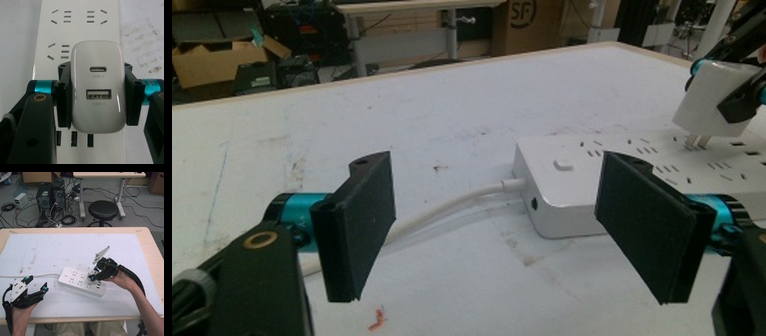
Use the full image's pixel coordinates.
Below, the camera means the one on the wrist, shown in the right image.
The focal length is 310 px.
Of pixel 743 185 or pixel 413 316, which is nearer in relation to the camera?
pixel 413 316

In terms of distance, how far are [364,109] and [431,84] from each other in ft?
0.367

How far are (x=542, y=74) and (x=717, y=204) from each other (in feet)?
1.396

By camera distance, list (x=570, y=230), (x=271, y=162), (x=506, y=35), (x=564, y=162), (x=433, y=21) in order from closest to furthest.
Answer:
1. (x=570, y=230)
2. (x=564, y=162)
3. (x=271, y=162)
4. (x=433, y=21)
5. (x=506, y=35)

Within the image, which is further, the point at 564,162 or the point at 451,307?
the point at 564,162

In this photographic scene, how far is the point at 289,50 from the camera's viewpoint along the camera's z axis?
234.2cm

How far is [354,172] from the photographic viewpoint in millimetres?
89

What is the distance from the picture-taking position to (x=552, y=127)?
0.336 meters

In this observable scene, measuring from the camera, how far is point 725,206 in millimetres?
78

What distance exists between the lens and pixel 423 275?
0.603 feet

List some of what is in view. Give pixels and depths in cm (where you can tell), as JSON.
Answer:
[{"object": "cable", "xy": [446, 206]}, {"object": "charger", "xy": [714, 105], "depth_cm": 21.5}, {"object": "power strip", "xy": [593, 182]}]

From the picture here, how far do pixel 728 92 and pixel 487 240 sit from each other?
195mm

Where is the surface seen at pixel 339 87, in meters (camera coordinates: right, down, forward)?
(-0.184, -0.114, 0.429)

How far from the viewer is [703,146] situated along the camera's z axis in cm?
24.8

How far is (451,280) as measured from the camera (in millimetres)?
181

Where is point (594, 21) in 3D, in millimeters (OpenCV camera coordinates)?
(863, -1012, 2086)

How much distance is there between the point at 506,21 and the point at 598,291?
2.563m

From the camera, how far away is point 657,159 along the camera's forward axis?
23.3 centimetres
